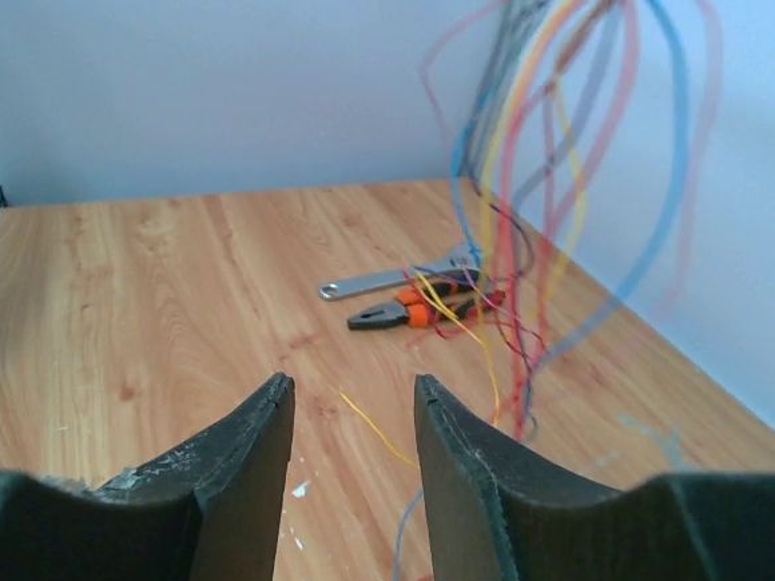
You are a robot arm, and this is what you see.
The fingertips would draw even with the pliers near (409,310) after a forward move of 29.0cm.
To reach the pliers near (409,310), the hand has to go right.
